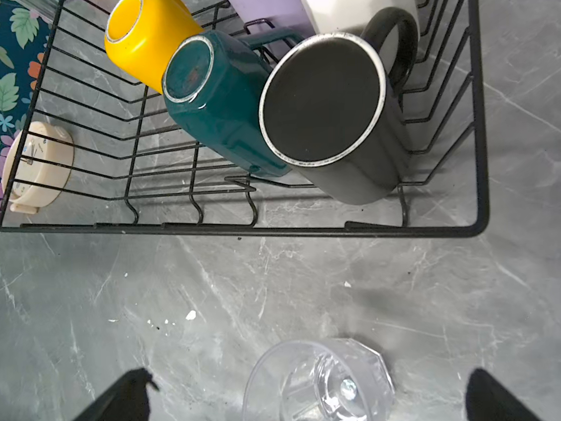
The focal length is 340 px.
Q1. If a robot sorting these two by position mixed up its rule and ordered them right-to-left instead of left-to-right, which comes first, the black mug at (332, 126) or the yellow mug at (151, 23)?
Options: the black mug | the yellow mug
A1. the black mug

Q2. To open up the sideways distance to the yellow mug at (151, 23), should the arm shift left or right as seen by the wrist camera?
Options: left | right
A2. right

Q3. Suppose the dark-green mug at (215, 78) and the black mug at (332, 126) swapped spots. In the image, which side of the black mug at (332, 126) would the dark-green mug at (215, 78) then be on: left or right?
Options: right | left
A3. right

Q4. Seen from the wrist camera, if the gripper carried a box over to the dark-green mug at (215, 78), which way would the gripper move, left or right?
Options: right | left
A4. left

